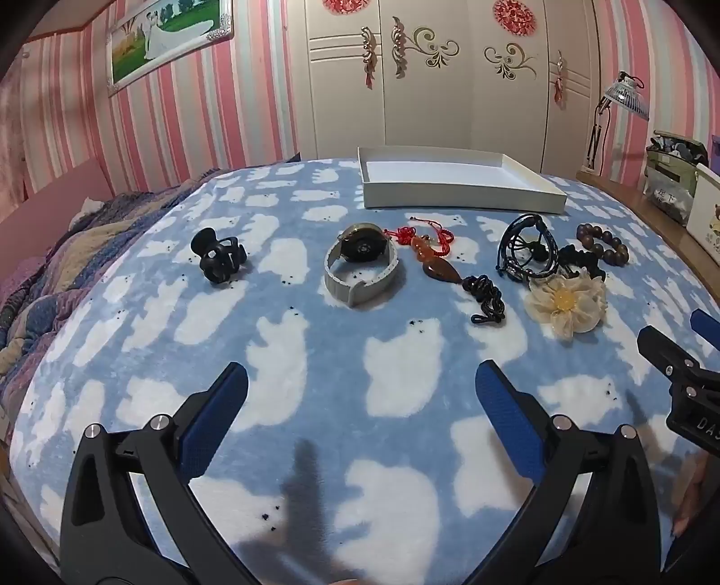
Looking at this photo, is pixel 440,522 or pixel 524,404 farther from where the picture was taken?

The more distant is pixel 440,522.

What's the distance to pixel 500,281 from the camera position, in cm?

Estimated at 23.3 centimetres.

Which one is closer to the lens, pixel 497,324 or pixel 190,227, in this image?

Should be pixel 497,324.

